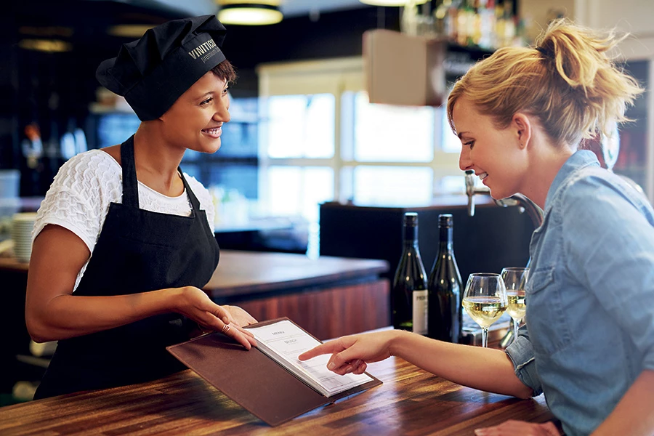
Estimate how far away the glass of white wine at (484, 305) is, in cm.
163.9
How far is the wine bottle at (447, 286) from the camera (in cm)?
194.3
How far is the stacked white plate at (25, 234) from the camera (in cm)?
318.9
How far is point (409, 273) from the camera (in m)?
1.99
